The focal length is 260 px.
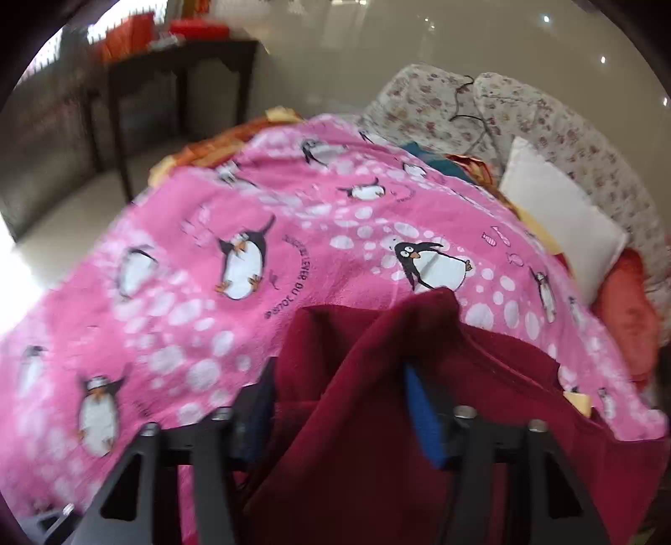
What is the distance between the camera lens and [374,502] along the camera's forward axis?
0.080 metres

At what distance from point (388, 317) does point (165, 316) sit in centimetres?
13.8

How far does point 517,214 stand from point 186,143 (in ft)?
7.131

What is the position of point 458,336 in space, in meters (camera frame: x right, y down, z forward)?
(0.055, 0.018, 0.107)

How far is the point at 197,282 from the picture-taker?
0.153 metres

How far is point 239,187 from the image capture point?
7.48 inches

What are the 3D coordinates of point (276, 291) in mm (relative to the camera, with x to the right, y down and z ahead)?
(-33, -3, 136)

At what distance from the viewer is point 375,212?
0.184 m

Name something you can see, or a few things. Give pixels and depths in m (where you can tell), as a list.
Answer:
- orange-red cushion (629, 310)
- white cushion (557, 226)
- garment (377, 419): 0.094 m
- dark wooden table (183, 57)

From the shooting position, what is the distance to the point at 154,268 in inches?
6.57

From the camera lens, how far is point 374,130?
2.016 feet

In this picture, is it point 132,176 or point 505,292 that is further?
point 132,176

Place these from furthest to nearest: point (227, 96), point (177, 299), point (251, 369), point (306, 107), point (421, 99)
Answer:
point (227, 96) → point (306, 107) → point (421, 99) → point (177, 299) → point (251, 369)

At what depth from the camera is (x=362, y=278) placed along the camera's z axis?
0.456ft

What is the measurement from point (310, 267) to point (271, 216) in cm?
5.2

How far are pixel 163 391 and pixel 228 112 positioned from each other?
1.786 meters

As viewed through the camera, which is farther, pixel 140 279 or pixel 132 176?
pixel 132 176

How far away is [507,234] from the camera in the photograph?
187 mm
